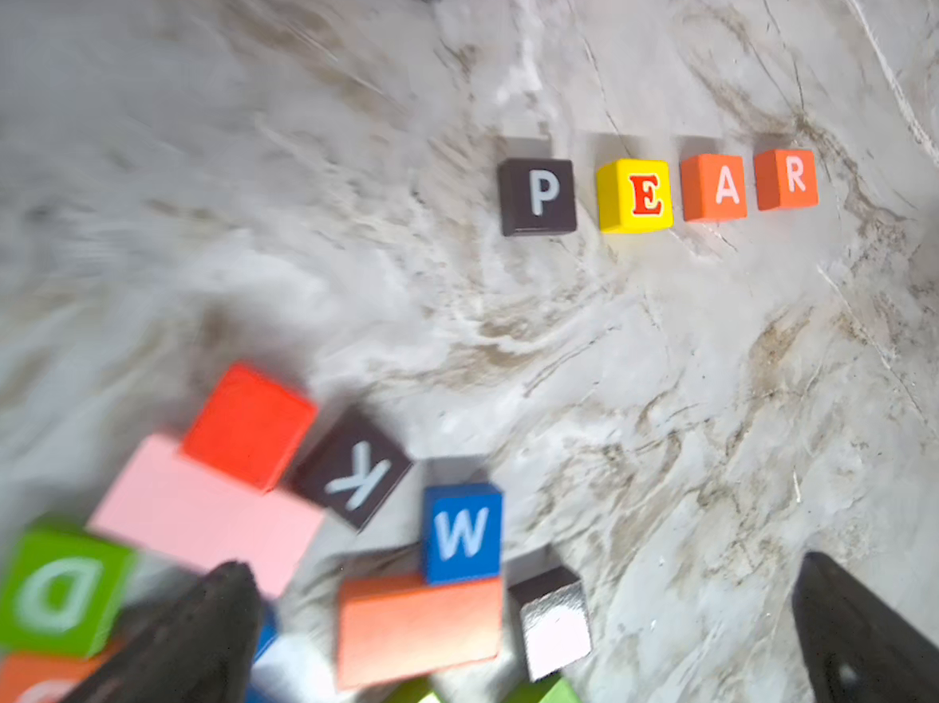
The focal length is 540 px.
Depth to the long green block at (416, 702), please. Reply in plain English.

It's about 7.6 inches away.

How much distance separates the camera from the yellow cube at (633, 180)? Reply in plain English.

I'd say 9.5 inches.

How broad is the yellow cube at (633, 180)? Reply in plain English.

My estimate is 1.3 inches.

